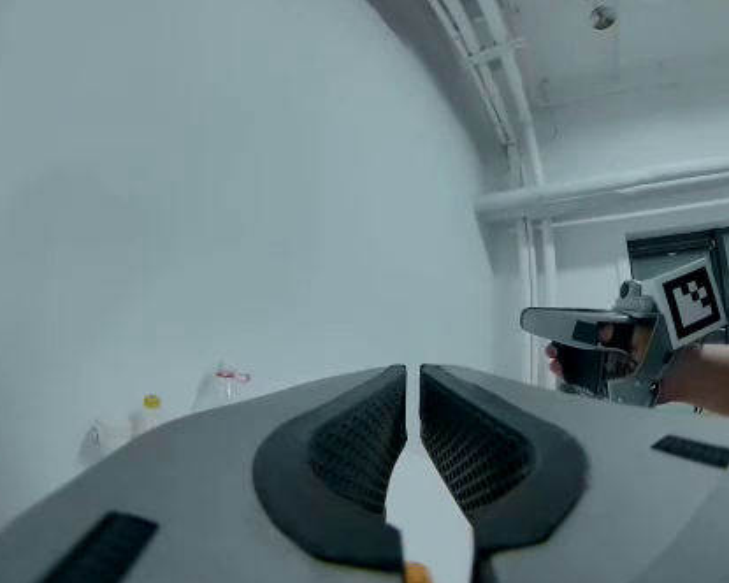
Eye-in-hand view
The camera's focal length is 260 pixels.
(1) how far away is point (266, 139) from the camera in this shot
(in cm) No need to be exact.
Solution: 65 centimetres.
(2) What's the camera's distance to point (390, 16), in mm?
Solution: 1055 millimetres.
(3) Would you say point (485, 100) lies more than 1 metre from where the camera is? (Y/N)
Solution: Y.
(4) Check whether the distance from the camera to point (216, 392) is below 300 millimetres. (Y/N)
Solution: N.
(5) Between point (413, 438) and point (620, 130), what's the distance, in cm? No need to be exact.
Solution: 284 centimetres.
